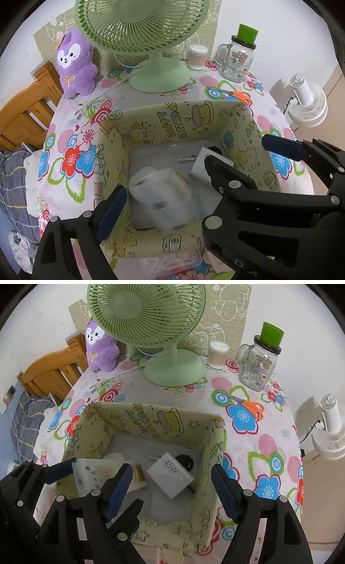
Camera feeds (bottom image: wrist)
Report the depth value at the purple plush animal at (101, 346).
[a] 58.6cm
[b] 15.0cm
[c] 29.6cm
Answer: [c]
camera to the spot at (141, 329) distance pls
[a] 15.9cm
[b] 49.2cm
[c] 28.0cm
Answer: [a]
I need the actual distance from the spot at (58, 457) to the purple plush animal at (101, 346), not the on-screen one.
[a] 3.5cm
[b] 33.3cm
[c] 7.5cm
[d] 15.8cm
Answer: [b]
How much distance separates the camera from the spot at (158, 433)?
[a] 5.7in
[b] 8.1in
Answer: [b]
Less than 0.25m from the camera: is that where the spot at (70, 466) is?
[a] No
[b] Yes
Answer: [b]
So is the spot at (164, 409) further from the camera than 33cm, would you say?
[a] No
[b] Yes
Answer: [a]
